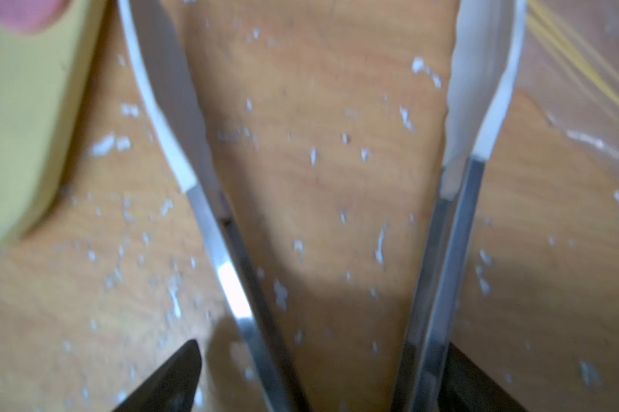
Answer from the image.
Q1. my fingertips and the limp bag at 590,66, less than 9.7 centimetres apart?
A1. no

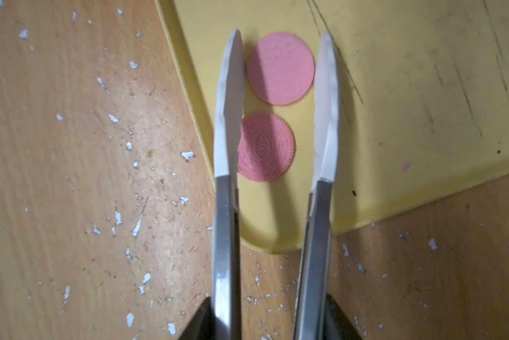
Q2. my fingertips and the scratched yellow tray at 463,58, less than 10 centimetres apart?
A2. no

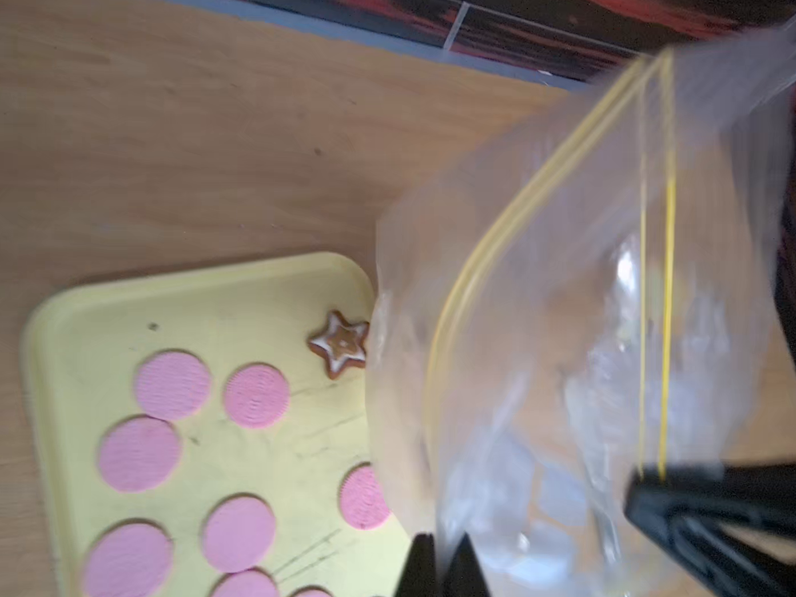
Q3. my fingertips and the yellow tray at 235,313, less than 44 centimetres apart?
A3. yes

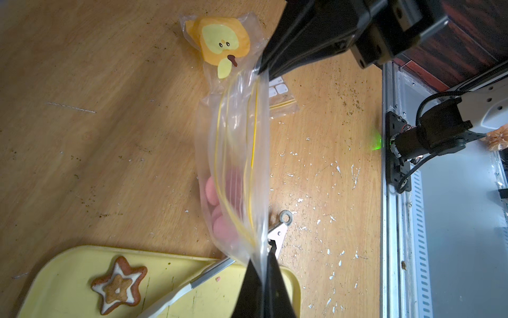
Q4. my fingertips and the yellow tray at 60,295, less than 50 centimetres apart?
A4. yes

